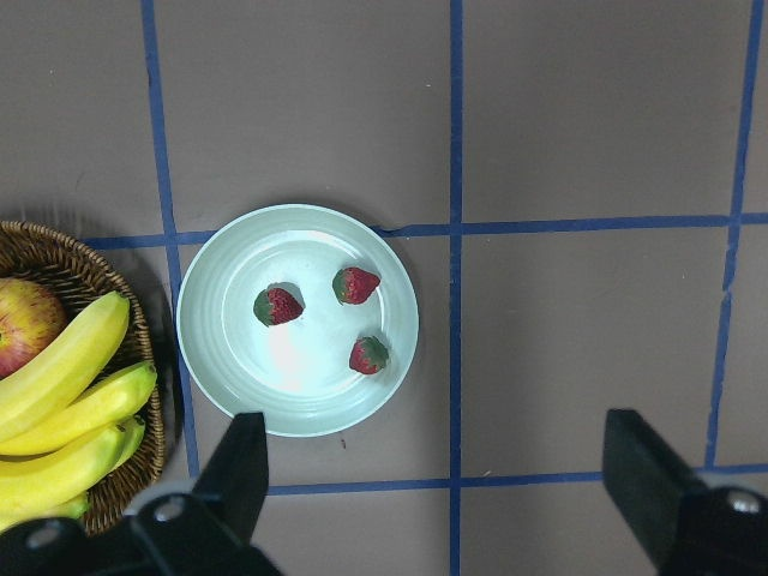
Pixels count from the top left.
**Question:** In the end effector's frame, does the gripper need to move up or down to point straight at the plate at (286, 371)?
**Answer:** Down

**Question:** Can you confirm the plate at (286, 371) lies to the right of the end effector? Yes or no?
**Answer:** No

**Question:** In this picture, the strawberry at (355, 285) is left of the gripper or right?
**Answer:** Left

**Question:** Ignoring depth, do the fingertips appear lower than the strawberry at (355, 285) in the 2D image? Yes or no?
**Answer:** Yes

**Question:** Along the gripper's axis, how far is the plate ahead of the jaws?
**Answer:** 12.1 inches

